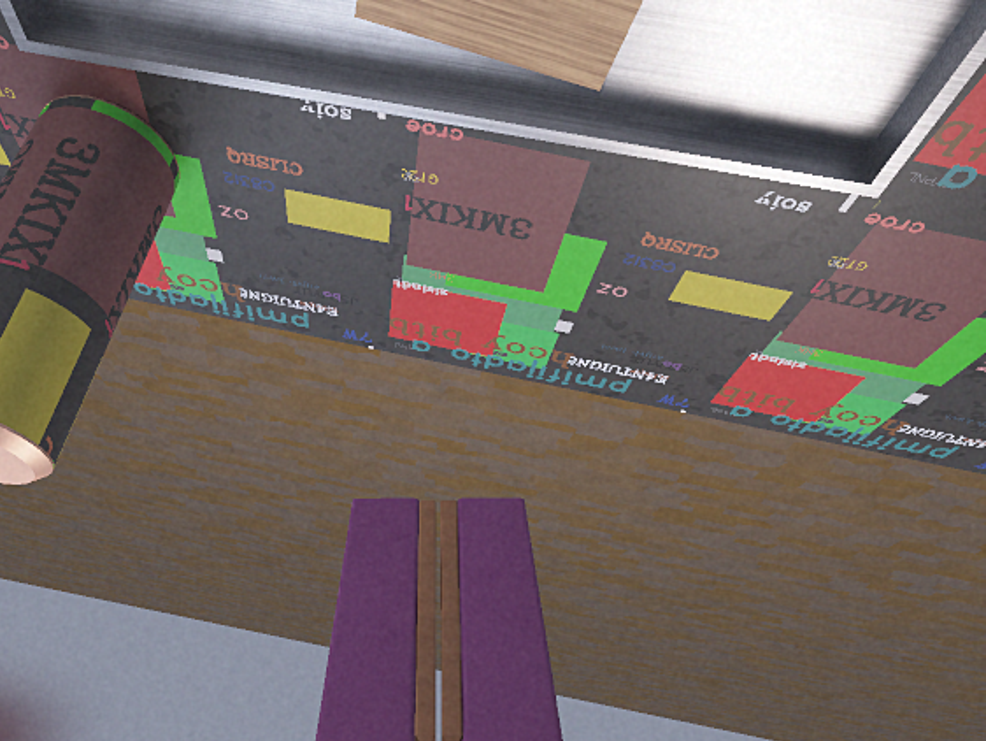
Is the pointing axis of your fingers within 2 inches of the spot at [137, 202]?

no

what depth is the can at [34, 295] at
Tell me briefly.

About 10.0 inches from the camera.

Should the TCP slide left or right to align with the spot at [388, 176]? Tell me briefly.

From what I can see, left.

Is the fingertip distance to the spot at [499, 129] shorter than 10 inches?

yes

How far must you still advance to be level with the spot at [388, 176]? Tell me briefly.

About 8.1 inches, forward only.

